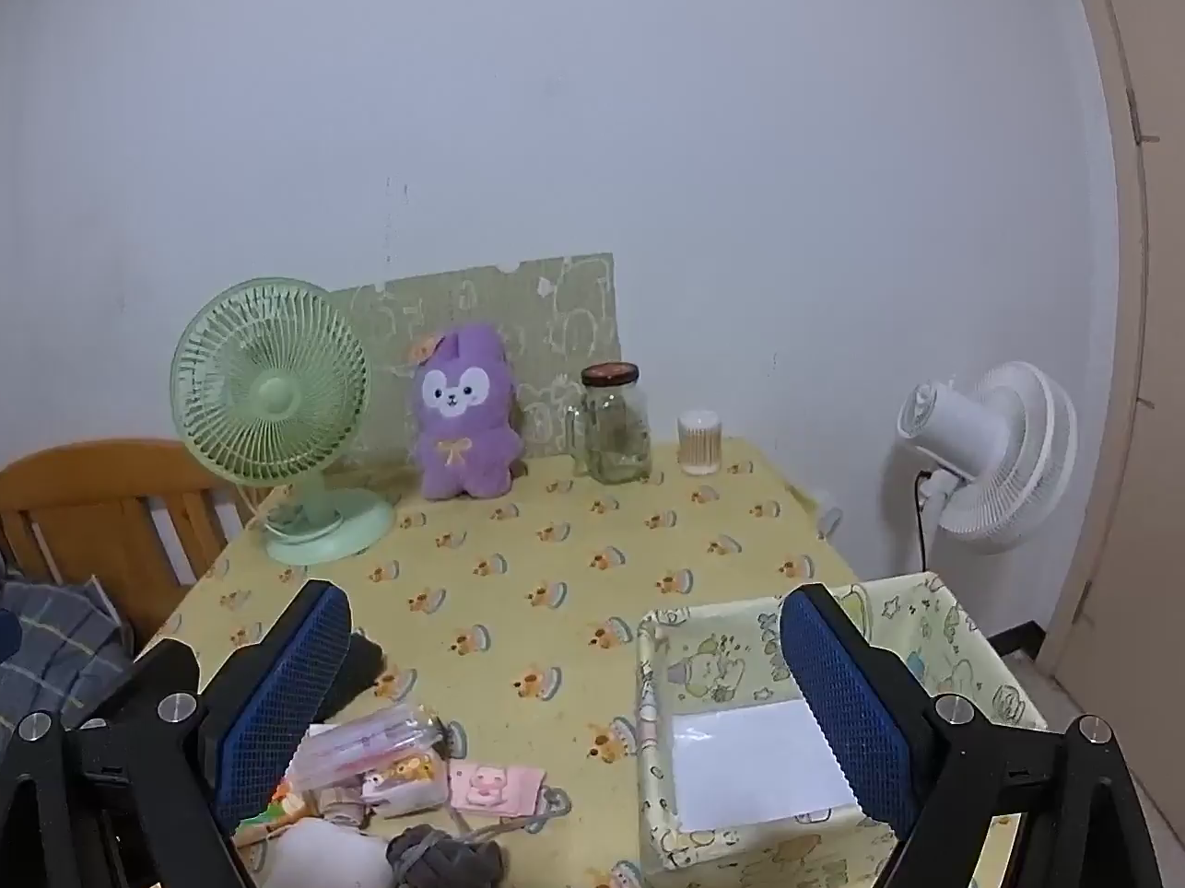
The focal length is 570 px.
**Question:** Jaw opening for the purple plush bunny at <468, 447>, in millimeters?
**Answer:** approx. 119 millimetres

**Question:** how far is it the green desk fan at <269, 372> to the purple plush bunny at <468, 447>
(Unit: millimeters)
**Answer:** approx. 273 millimetres

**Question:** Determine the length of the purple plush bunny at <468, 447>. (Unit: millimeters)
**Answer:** approx. 220 millimetres

